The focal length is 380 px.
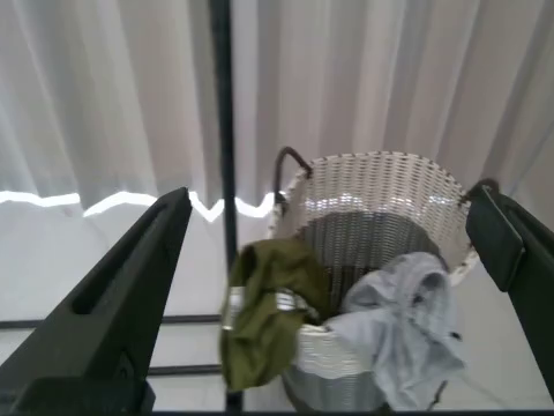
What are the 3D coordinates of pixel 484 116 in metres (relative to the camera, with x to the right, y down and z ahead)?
(0.707, -0.314, 1.223)

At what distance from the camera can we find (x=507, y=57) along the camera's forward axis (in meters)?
1.12

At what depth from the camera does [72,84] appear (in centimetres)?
116.2

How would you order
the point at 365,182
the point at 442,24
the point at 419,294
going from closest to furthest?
the point at 419,294
the point at 365,182
the point at 442,24

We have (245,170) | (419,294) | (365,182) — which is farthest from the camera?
(245,170)

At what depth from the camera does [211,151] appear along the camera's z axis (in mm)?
1252

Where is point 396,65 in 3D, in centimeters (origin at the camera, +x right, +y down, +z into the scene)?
(36.7, -43.9, 112.1)

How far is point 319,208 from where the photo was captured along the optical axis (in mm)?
792

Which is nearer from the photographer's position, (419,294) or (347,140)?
(419,294)

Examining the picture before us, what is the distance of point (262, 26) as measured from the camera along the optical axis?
3.470 ft

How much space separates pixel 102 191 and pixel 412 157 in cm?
107.7

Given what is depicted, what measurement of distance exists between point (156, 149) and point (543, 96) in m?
1.33

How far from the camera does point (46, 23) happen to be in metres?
1.06

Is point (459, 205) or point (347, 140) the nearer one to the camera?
point (459, 205)

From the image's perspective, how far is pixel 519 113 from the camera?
1233 millimetres

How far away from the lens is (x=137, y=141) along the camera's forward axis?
1280mm

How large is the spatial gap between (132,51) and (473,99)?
108.3 cm

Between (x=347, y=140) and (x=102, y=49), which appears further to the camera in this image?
(x=347, y=140)

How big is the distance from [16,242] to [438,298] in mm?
1256

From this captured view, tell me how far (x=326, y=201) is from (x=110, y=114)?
82.7cm

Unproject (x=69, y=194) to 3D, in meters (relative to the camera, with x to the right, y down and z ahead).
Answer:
(-0.738, -0.048, 1.373)

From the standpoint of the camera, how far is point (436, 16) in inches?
41.49

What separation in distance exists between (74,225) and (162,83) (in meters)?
0.54
